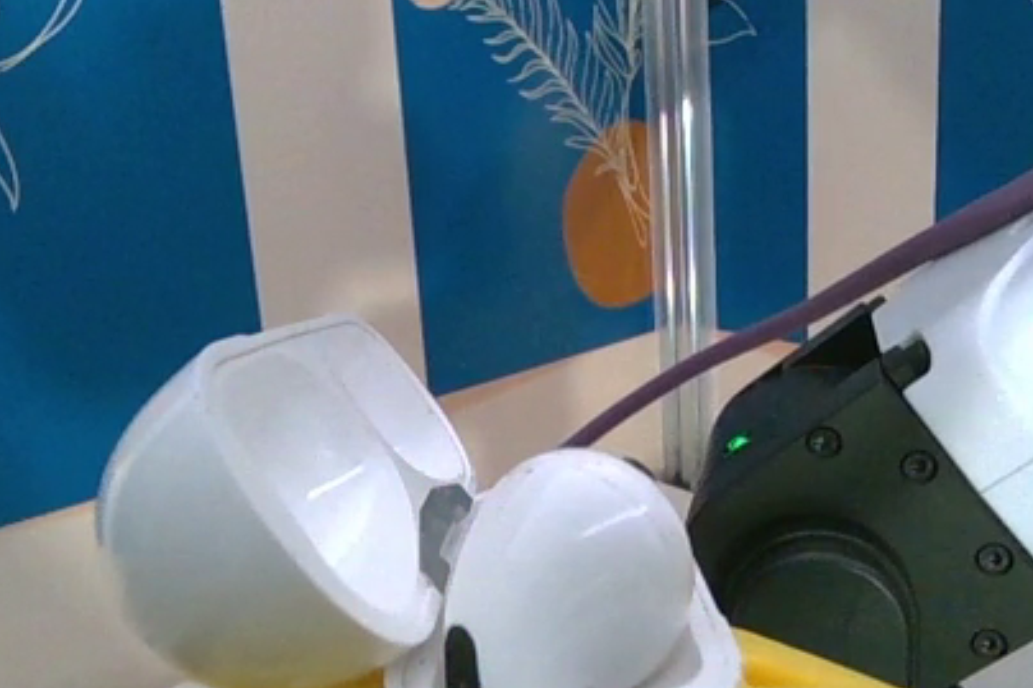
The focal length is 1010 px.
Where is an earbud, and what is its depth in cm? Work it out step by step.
Location: (571, 579)
Edges: (451, 580), (694, 580)
Span in the image = 694 - 451 = 243 px
Real span ~ 1.6 cm
Distance = focal length * real span / span in the image = 1010 * 1.6 / 243 = 6.7 cm
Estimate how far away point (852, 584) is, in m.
0.178
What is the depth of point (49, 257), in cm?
57.2
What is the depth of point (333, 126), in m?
0.681
